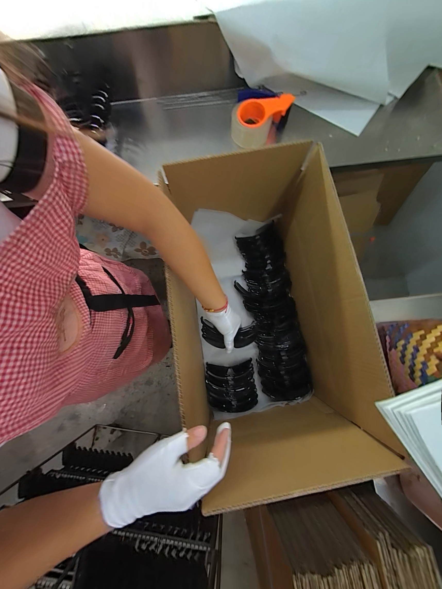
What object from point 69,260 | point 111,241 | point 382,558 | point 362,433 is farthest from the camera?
point 111,241

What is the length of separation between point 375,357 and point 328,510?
0.31 m

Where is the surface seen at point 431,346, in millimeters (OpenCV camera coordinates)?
(360, 90, 321)

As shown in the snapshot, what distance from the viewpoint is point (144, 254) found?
1155 millimetres

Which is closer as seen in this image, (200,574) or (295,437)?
(295,437)

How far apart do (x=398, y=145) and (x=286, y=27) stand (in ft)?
1.41

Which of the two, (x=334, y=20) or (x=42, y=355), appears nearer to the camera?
(x=42, y=355)

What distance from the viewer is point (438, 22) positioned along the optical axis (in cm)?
45.6

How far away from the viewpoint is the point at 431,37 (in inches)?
18.47

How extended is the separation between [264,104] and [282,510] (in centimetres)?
97.3

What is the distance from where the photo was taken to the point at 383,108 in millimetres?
563

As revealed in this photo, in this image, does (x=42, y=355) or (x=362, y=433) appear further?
(x=362, y=433)

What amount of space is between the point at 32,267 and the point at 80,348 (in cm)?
14.0

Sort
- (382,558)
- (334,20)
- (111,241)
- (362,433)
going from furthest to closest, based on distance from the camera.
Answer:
(111,241) > (334,20) > (362,433) > (382,558)

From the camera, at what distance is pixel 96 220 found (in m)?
1.08

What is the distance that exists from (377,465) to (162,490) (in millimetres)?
322

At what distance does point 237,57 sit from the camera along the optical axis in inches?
19.70

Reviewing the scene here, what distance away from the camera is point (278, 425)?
45.3cm

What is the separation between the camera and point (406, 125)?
0.55 m

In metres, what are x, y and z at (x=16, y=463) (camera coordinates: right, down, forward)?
(-1.174, 0.973, 1.082)

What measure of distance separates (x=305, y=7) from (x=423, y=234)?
128.2 cm

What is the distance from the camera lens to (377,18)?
424 millimetres

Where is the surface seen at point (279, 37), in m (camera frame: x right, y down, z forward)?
(0.156, -0.689, 0.504)
